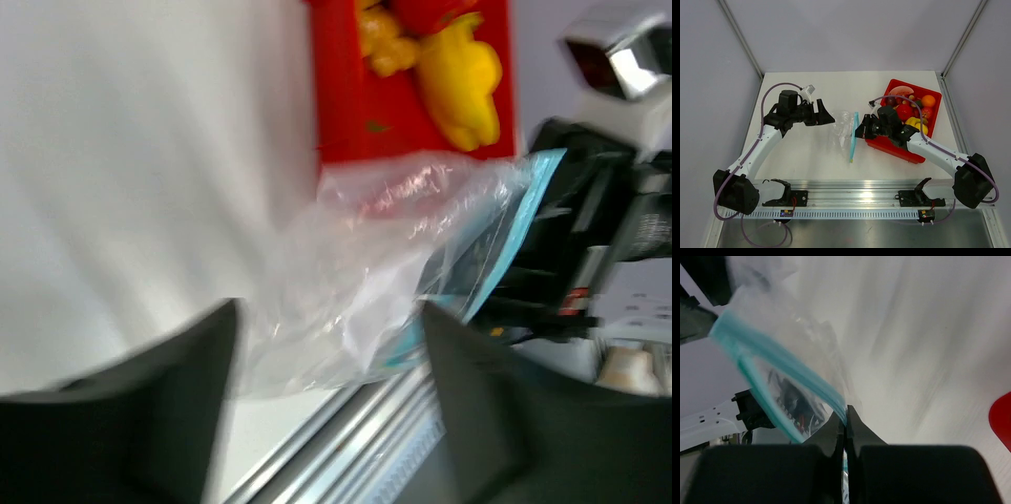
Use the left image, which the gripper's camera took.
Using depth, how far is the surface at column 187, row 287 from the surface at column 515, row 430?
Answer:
About 12 in
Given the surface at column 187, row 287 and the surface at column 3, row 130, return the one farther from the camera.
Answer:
The surface at column 187, row 287
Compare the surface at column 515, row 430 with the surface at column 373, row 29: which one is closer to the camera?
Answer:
The surface at column 515, row 430
